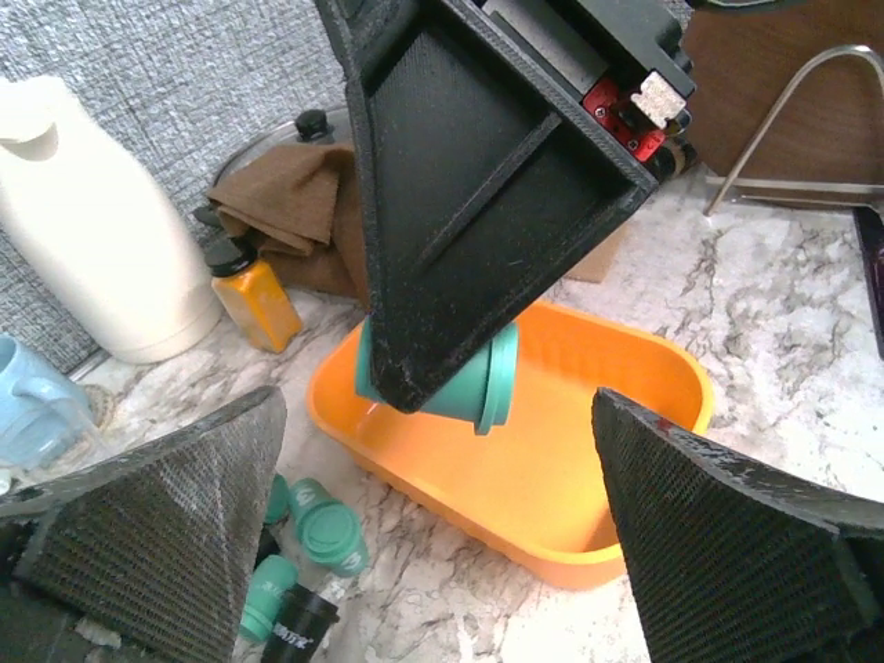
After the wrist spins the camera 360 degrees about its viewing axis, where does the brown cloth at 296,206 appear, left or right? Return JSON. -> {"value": "left"}
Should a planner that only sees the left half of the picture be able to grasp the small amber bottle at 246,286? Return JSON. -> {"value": "yes"}
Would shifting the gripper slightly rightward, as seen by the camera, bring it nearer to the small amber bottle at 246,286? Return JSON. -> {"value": "no"}
